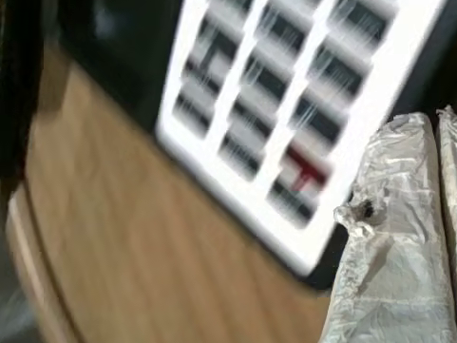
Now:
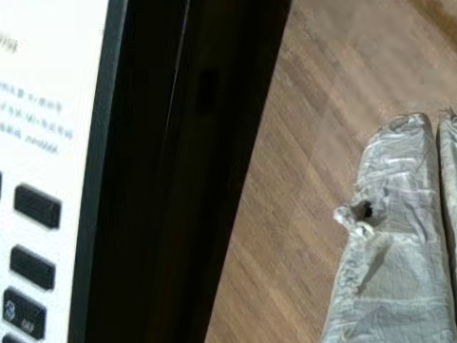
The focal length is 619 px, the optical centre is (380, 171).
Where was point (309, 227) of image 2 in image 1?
out of view
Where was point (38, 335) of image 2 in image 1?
out of view
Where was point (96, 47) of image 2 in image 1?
out of view
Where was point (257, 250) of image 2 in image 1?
out of view
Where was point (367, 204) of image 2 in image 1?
on the gripper
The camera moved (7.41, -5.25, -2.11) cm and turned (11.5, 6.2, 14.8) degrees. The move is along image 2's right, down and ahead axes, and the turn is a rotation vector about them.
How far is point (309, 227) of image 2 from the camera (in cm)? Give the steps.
In image 1: out of view, so can't triangulate
Estimated depth ≈ 17.7 cm
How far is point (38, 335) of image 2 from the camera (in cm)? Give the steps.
In image 1: out of view, so can't triangulate
Estimated depth ≈ 16.2 cm
